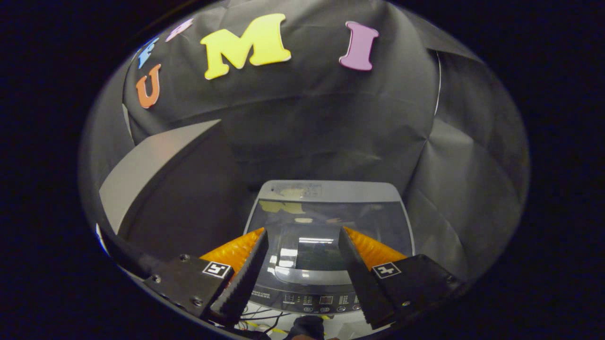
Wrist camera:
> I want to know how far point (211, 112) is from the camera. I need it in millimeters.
535 millimeters
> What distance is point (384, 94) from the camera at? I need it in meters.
0.495 meters
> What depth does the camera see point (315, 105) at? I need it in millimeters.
555 millimeters
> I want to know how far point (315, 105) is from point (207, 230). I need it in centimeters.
59.1 centimeters
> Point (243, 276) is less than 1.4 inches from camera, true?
nope
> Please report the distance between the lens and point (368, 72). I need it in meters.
0.435 meters
